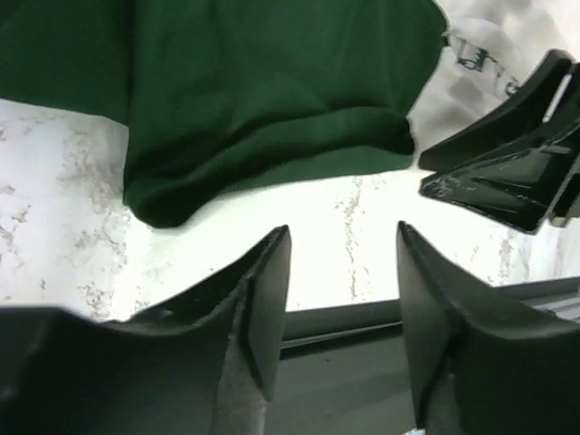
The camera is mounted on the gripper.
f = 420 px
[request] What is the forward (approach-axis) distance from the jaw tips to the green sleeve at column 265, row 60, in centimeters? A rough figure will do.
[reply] 11 cm
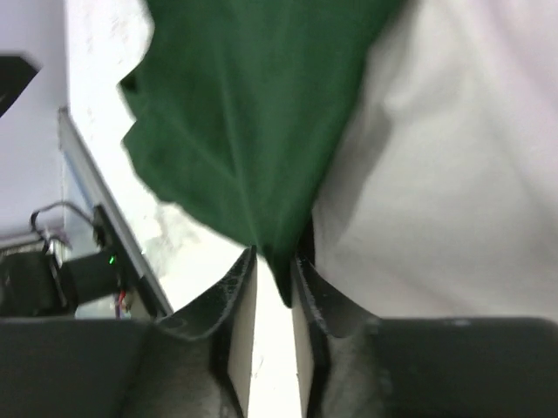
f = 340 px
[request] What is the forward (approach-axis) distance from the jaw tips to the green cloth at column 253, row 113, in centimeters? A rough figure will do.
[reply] 6 cm
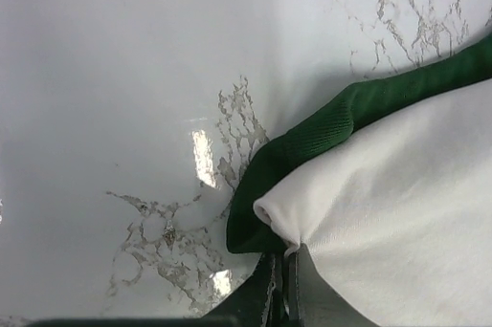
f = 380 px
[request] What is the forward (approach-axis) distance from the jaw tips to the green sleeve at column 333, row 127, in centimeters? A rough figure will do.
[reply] 3 cm
